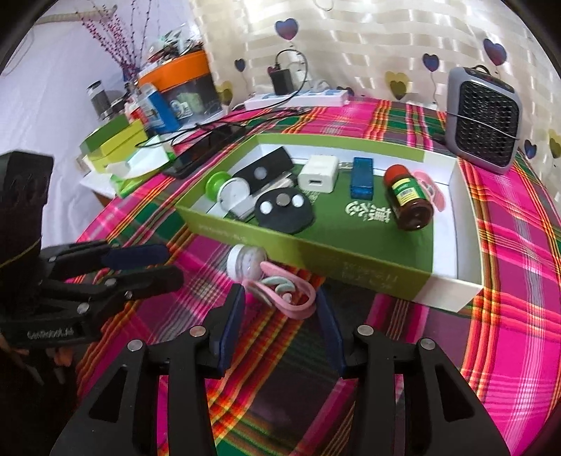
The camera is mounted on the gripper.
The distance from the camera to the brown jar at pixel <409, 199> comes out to 134 mm.
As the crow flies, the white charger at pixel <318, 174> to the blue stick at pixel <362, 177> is 41 mm.
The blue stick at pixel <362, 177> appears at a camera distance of 182 mm.
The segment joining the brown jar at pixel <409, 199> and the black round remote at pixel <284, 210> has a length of 96 mm.
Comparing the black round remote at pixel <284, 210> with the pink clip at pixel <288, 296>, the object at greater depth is the black round remote.
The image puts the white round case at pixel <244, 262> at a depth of 138 mm.
